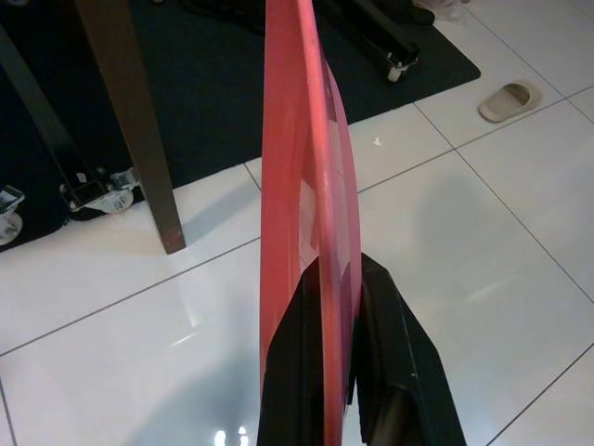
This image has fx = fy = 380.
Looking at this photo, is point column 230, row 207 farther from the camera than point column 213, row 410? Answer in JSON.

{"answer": true}

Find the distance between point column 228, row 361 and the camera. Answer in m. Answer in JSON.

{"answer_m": 0.673}

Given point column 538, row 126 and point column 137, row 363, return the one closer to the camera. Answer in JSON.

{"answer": "point column 137, row 363"}

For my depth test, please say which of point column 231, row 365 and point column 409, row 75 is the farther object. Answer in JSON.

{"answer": "point column 409, row 75"}

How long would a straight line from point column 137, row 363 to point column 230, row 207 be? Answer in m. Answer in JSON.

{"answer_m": 0.353}

